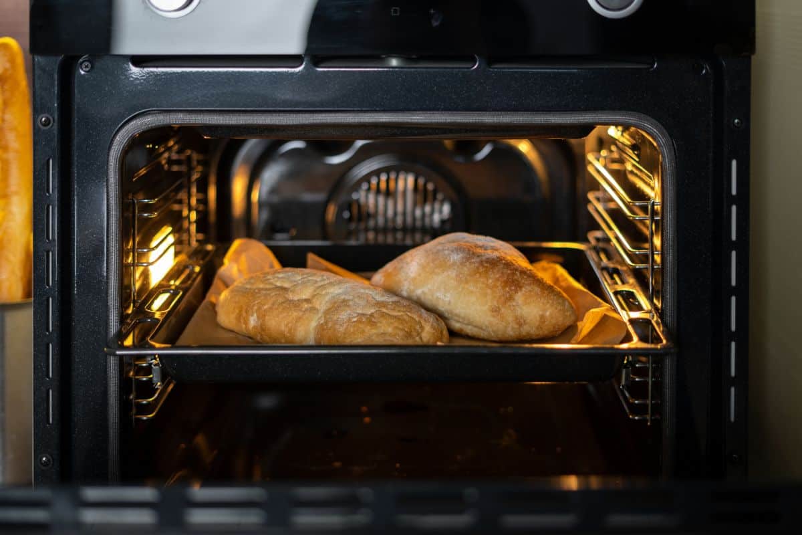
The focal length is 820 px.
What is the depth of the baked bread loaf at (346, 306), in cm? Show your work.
Endpoints: (216, 320), (443, 322)
Actual size ≈ 32.7 cm
Apparent size = √((443 - 216)² + (322 - 320)²) = 227 px
Distance = focal length · actual size / apparent size = 820 · 32.7 / 227 = 118.1 cm
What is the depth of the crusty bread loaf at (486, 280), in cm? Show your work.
Endpoints: (411, 249), (557, 336)
Actual size ≈ 25.1 cm
Apparent size = √((557 - 411)² + (336 - 249)²) = 170 px
Distance = focal length · actual size / apparent size = 820 · 25.1 / 170 = 121.1 cm
